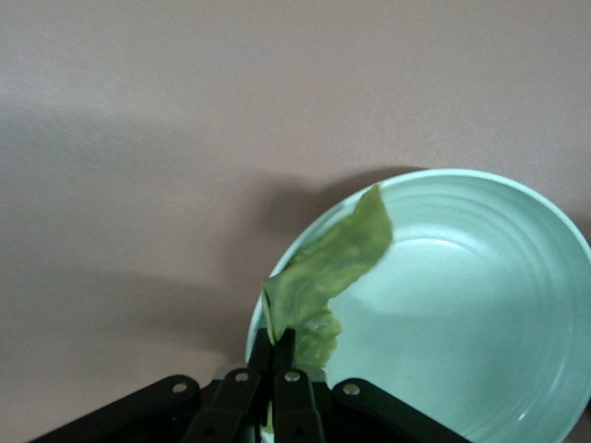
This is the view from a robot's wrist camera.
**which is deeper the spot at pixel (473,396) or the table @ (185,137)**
the spot at pixel (473,396)

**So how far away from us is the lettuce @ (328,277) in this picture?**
16.5 centimetres

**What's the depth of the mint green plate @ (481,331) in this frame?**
20.3 centimetres

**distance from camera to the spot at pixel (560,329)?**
19.4 centimetres

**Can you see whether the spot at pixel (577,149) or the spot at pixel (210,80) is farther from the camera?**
the spot at pixel (577,149)

